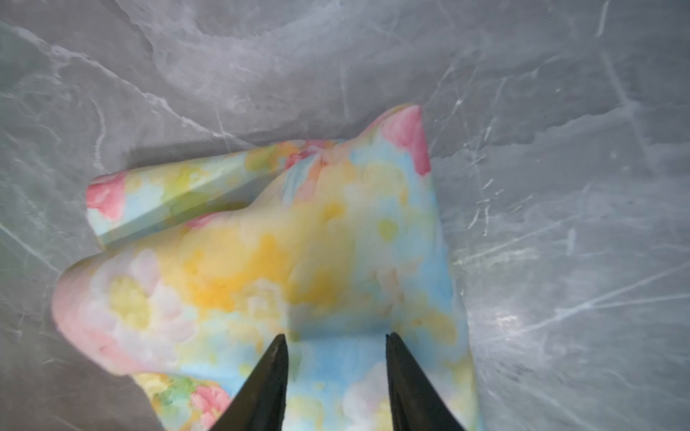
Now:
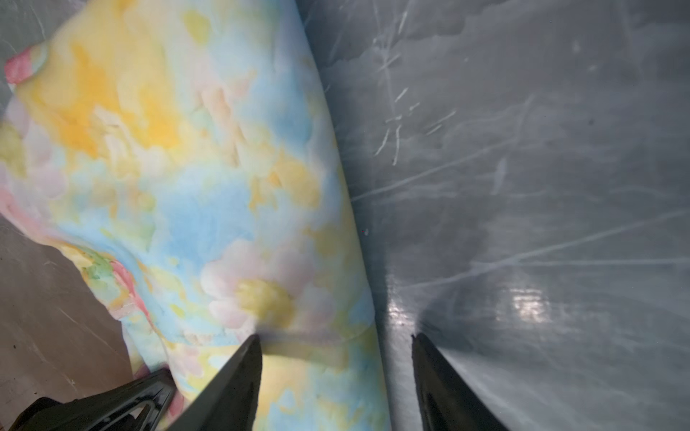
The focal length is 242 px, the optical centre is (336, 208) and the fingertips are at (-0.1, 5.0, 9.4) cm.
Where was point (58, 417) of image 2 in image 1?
out of view
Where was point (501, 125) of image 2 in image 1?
[568, 205]
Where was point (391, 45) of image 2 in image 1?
[479, 148]
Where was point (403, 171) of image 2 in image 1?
[493, 241]
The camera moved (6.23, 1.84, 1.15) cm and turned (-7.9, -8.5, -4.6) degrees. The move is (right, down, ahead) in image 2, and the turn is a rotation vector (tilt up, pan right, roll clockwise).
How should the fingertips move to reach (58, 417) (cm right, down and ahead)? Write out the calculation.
Match in image 1: out of view, so can't triangulate
Depth ~ 14.5 cm
Right of the camera ~ -16.7 cm
Down from the camera ~ 11.8 cm
Offset = (right, down, depth) - fingertips = (-16.7, 11.8, 14.5) - (-0.1, 5.0, 9.4) = (-16.6, 6.8, 5.1) cm
Between the fingers? no
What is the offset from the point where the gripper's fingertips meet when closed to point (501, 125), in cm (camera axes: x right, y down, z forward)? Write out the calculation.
Match in image 1: (568, 205)
Lens distortion: small
Corrected for the turn = (568, 205) rotated by (7.9, 8.5, 4.6) degrees = (652, 192)
Shift in x = 652 - 501 = 151 px
Pixels from centre = 652 - 336 = 316 px
Depth = (focal length * move right - pixels from centre * move ahead) / shift = (242 * 6.23 - 316 * 1.15) / 151 = (1507.66 - 363.4) / 151 = 1144.26 / 151 = 7.6 cm
Right of the camera = (x - centre x) * depth / focal length = (501 - 336) * 7.6 / 242 = 5.2 cm
Down from the camera = (y - centre y) * depth / focal length = (125 - 208) * 7.6 / 242 = -2.6 cm
Offset = (right, down, depth) - fingertips = (5.2, -2.6, 7.6) - (-0.1, 5.0, 9.4) = (5.3, -7.6, -1.8) cm
Between the fingers? no
